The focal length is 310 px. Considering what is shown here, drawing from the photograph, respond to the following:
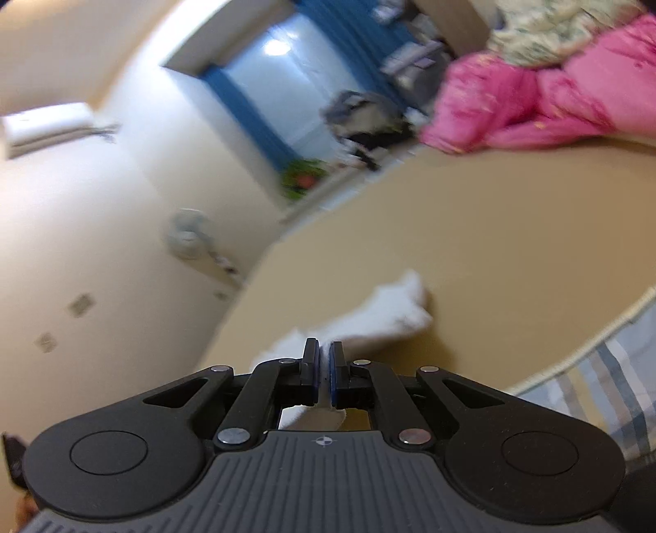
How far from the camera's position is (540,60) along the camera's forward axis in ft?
1.974

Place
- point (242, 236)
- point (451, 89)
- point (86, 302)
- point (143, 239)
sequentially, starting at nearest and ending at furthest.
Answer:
1. point (451, 89)
2. point (86, 302)
3. point (143, 239)
4. point (242, 236)

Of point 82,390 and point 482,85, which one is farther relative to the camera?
point 82,390

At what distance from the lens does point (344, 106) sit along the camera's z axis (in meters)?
2.210

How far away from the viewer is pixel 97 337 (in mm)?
1470

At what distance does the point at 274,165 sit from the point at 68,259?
6.633ft

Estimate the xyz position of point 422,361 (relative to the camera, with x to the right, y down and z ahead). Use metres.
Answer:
(0.148, 0.132, 0.444)

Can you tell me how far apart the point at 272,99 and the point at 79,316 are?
253.4cm

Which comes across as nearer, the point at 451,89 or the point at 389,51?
the point at 451,89

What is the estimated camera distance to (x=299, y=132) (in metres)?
2.784

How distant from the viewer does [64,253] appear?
1453mm

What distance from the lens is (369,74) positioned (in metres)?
2.311

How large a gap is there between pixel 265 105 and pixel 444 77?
172.8 cm

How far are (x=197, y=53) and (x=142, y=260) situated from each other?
77.34 inches

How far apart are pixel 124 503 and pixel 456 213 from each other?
2.776 ft

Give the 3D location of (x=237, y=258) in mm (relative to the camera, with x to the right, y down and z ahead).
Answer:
(-778, -145, 2630)

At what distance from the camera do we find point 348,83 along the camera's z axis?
2516 mm

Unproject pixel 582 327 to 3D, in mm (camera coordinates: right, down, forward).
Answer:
(323, 65, 285)

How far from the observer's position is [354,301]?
73.6 cm

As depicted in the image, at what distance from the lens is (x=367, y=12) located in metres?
2.035

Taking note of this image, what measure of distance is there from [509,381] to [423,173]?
1.080 m

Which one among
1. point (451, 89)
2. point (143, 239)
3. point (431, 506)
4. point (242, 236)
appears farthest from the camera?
point (242, 236)

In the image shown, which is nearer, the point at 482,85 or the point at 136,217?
the point at 482,85
